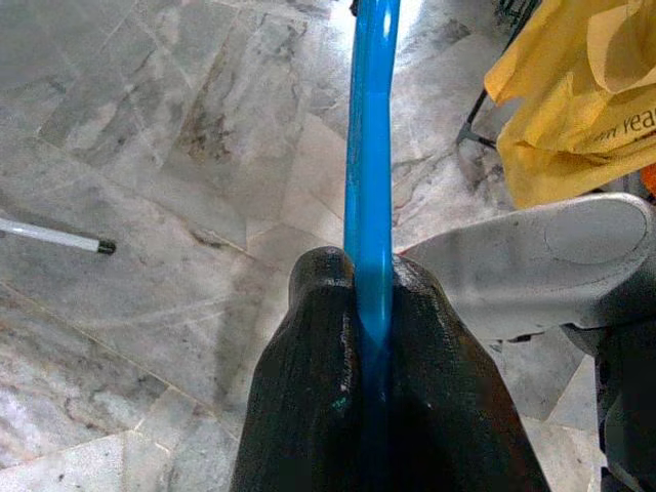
Guess how far the point at [89, 122] is from the lens.
A: 1.404 m B: 2.027 m C: 0.973 m D: 0.674 m
C
What depth does the camera see the point at [12, 109] at?
A: 3.126 m B: 0.946 m C: 1.720 m
B
Camera distance of the point at [96, 347]?
A: 0.101 m B: 0.197 m C: 0.748 m D: 0.384 m
C
For this image, determine the depth of the point at [213, 123].
A: 5.285 m B: 1.060 m C: 1.811 m D: 3.093 m
B
